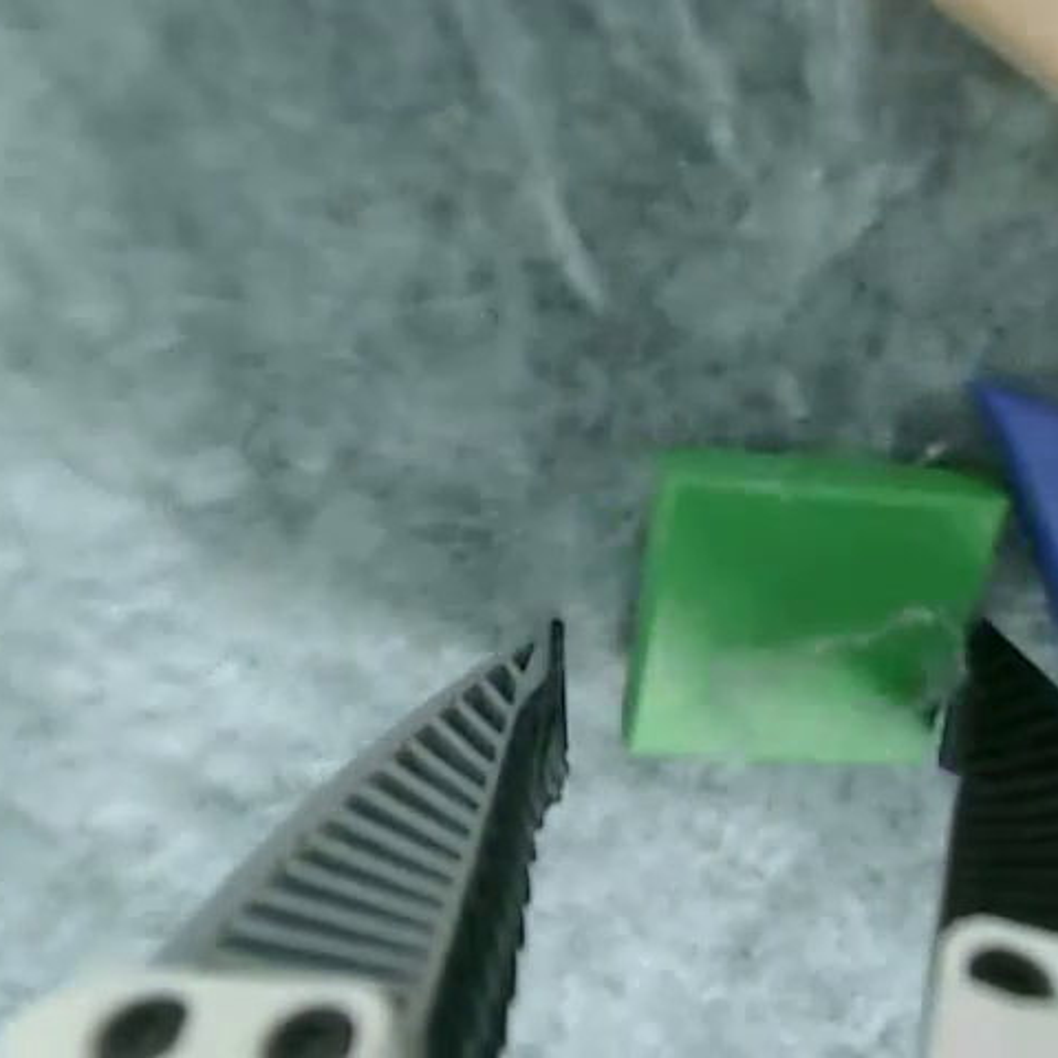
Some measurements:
Input: How far should the jaws open to grab the green square (centimeters)? Roughly is fine.
Output: Best guess: 4 cm.
